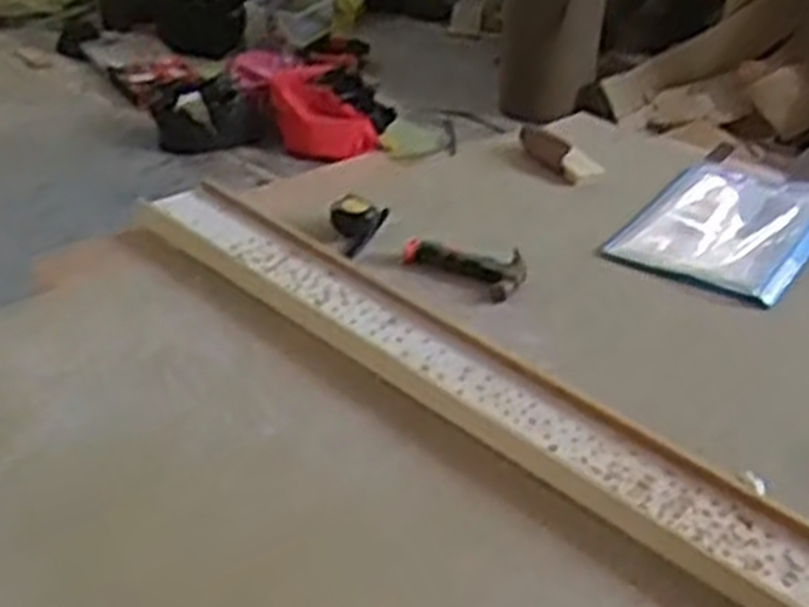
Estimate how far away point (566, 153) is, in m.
1.719
